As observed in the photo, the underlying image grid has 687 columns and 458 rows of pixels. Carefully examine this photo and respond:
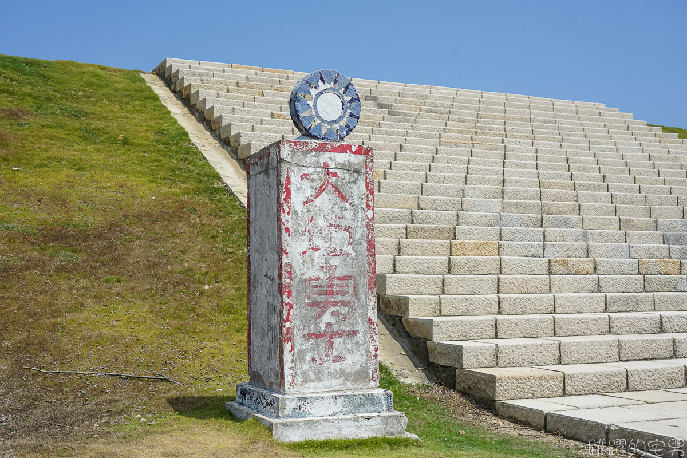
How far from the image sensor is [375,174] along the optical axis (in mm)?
9586

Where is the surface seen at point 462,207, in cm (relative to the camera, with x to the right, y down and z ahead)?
(169, -30, 905)

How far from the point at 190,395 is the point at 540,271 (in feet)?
14.5

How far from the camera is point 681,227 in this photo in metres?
9.73

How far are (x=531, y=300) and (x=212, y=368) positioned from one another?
347 cm

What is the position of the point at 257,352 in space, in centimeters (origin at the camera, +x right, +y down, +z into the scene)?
(-66, 96, 492)

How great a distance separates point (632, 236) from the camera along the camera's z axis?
9.10 meters

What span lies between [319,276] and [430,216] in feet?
13.6

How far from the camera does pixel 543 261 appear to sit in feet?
25.6

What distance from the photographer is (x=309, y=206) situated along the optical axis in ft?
14.9

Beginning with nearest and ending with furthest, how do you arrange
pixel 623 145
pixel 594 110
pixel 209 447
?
1. pixel 209 447
2. pixel 623 145
3. pixel 594 110

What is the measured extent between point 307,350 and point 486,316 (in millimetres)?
2792

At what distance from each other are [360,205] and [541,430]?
88.6 inches

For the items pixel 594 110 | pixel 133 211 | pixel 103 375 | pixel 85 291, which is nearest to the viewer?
pixel 103 375

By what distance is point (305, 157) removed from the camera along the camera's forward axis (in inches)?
180

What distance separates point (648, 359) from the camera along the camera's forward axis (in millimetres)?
6492

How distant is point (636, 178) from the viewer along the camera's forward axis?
11180 millimetres

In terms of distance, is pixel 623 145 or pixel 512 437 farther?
pixel 623 145

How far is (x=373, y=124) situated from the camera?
12234 millimetres

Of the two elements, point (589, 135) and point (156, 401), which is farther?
point (589, 135)

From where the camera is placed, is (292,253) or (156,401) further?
(156,401)

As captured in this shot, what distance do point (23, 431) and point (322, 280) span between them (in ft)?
8.20

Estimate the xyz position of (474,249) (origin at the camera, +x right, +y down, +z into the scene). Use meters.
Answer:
(1.61, 0.26, 7.80)
